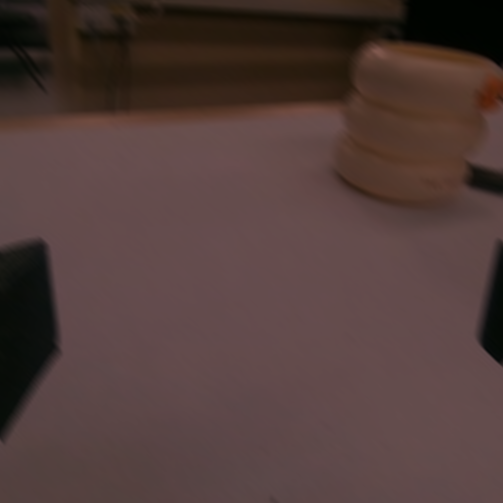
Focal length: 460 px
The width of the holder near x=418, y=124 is 0.09 m.
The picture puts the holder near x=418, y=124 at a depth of 0.29 m.
